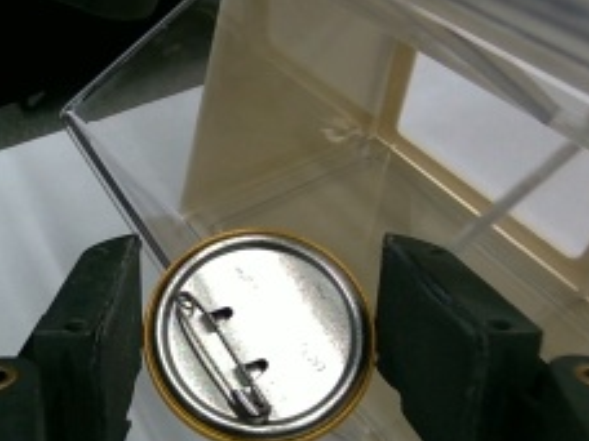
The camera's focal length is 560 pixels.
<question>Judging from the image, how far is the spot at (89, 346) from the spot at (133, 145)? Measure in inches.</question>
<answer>About 10.0 inches.</answer>
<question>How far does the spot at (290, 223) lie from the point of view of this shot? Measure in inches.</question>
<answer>10.5 inches.</answer>
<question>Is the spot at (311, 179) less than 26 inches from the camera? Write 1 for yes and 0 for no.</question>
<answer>1</answer>
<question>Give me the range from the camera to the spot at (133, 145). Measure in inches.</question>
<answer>I'd estimate 12.0 inches.</answer>
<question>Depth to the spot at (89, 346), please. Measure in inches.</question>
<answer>Roughly 2.6 inches.</answer>
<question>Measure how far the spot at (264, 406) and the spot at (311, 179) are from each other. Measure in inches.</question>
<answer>~8.3 inches</answer>
